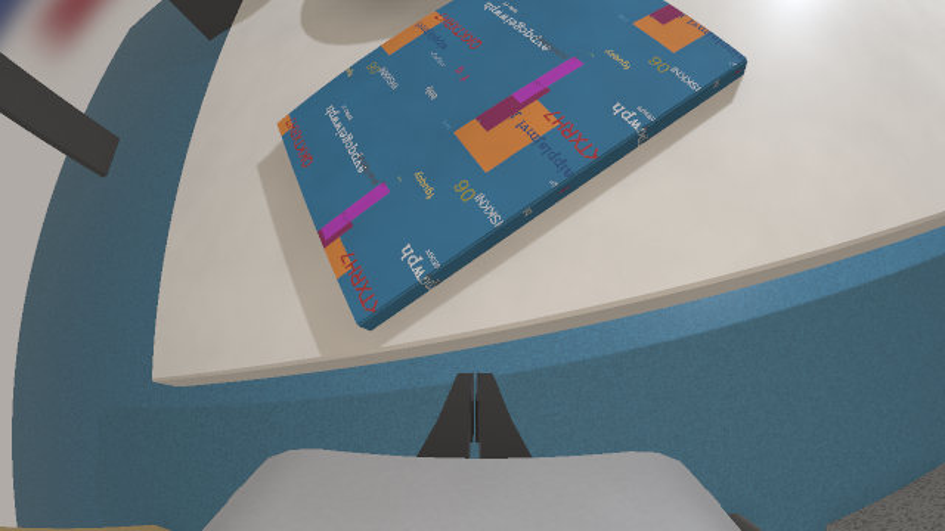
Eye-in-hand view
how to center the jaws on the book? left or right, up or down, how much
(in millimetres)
Right: 5 mm and up: 107 mm
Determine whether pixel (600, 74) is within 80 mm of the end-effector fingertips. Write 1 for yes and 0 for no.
0
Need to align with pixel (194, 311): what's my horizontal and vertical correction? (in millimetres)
Left: 192 mm and up: 5 mm
